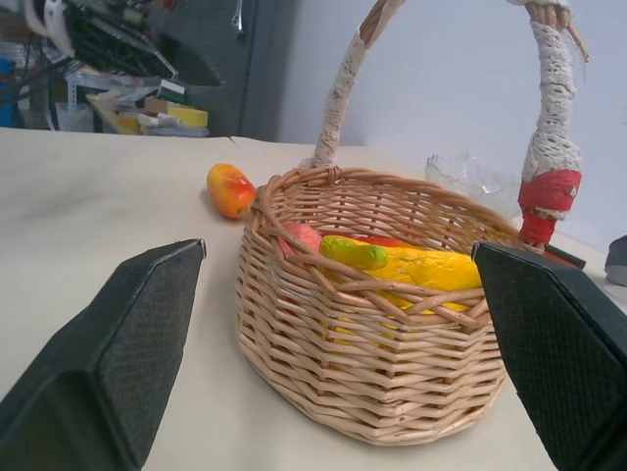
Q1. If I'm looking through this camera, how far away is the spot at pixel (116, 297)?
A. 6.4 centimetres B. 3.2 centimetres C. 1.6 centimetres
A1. A.

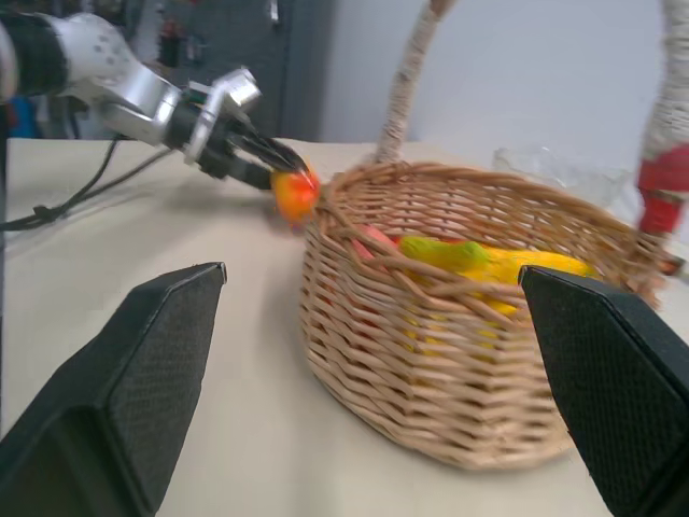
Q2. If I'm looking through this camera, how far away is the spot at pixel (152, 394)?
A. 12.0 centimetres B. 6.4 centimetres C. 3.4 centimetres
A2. B.

